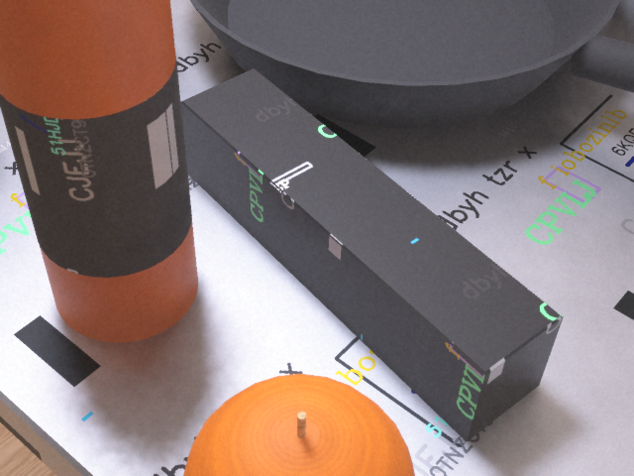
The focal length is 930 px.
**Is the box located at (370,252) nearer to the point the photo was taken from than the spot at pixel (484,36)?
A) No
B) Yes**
B

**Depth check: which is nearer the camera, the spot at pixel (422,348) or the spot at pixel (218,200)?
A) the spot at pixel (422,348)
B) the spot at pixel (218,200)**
A

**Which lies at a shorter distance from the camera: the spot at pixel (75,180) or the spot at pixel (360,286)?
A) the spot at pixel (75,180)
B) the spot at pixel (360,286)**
A

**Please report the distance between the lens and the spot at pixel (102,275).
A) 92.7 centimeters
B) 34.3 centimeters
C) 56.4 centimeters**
B

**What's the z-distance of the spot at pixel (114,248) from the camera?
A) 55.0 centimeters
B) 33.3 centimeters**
B

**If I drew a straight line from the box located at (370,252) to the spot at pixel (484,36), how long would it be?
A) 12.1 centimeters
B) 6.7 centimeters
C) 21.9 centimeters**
C

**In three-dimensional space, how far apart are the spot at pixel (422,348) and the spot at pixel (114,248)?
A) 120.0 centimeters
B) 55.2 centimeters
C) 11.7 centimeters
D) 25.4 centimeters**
C

